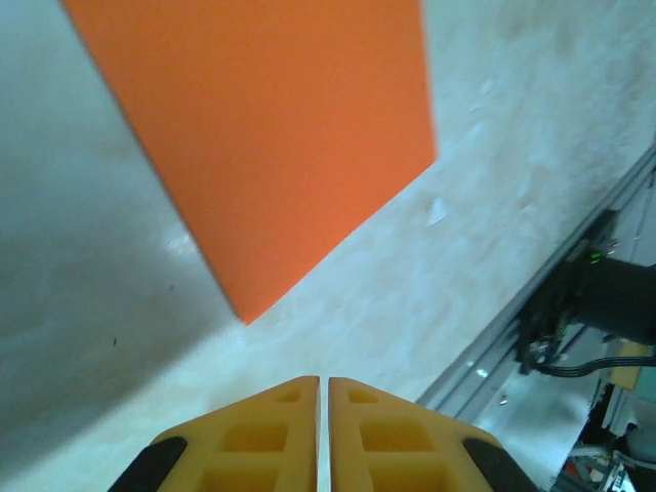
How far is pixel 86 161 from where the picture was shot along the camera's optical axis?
75mm

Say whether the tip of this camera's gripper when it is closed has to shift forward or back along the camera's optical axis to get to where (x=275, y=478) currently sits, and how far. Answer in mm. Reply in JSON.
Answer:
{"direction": "back", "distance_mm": 35}

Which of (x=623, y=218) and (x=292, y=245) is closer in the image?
(x=292, y=245)

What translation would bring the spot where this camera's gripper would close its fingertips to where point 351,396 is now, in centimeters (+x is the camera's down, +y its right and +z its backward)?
(-0.5, 0.5, 1.3)

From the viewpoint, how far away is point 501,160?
0.652 ft

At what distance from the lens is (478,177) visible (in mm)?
186

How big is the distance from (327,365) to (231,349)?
4.5 centimetres

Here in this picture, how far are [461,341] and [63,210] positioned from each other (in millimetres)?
208

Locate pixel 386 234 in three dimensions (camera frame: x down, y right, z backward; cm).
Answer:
(-0.6, 2.4, -14.9)

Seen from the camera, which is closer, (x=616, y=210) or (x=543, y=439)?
(x=616, y=210)

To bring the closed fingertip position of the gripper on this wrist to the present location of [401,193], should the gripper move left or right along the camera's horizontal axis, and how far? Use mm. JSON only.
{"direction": "right", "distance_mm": 28}

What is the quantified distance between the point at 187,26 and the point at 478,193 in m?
0.151

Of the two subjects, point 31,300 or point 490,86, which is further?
point 490,86

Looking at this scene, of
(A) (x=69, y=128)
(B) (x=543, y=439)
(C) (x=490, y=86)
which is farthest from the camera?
(B) (x=543, y=439)

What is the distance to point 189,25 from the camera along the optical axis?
3.18 inches

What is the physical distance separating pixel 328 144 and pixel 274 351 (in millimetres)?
65

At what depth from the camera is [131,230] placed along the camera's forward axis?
0.277 ft

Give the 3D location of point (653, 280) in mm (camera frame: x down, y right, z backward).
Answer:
(24, 256, -307)

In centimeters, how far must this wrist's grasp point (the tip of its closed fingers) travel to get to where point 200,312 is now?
3.7

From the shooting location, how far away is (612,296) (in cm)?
31.6

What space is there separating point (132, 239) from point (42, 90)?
0.031 meters

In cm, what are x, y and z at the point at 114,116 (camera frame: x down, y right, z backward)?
(-2.5, -4.0, -7.6)

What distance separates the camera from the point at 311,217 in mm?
119

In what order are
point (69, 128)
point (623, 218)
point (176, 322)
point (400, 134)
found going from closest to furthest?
point (69, 128)
point (176, 322)
point (400, 134)
point (623, 218)

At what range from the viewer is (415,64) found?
133mm

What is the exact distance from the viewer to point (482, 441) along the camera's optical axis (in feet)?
0.209

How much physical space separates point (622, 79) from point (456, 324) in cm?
25.0
